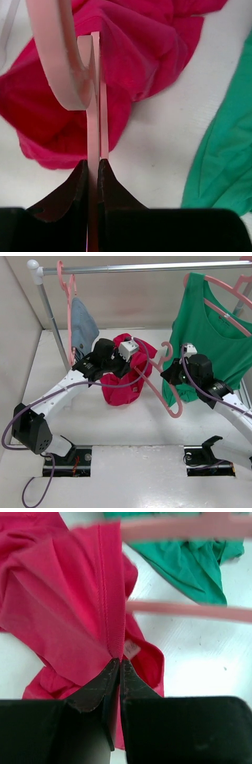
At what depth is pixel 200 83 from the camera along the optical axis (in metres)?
0.343

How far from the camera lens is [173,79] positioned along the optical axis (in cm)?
32.7

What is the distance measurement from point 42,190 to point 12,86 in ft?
0.816

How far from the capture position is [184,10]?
13.83 inches

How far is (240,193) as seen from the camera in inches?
11.35

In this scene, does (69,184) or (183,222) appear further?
(69,184)

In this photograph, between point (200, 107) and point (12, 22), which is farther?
point (12, 22)

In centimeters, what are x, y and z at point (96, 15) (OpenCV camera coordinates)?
(-2.4, -9.1, 19.5)

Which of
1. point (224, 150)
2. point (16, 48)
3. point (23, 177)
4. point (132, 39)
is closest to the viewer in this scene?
point (132, 39)

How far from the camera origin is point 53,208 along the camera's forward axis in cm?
7.2

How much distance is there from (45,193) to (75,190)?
1.167 feet

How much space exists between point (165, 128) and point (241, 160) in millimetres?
105

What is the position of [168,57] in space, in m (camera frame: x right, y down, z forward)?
(0.050, -0.082, 0.290)

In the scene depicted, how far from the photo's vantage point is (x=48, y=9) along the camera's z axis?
2.26 inches

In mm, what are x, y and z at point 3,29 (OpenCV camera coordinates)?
(-277, -219, 512)

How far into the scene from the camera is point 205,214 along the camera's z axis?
0.034 metres

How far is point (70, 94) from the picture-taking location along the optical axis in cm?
8.2

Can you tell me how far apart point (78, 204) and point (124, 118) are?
0.850 ft

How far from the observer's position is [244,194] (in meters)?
0.287

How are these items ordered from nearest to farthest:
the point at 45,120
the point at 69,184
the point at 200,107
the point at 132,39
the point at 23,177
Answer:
the point at 69,184 < the point at 132,39 < the point at 45,120 < the point at 200,107 < the point at 23,177

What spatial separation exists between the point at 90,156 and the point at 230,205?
22.7 centimetres

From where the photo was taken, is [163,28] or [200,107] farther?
[200,107]

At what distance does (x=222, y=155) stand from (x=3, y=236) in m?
0.307
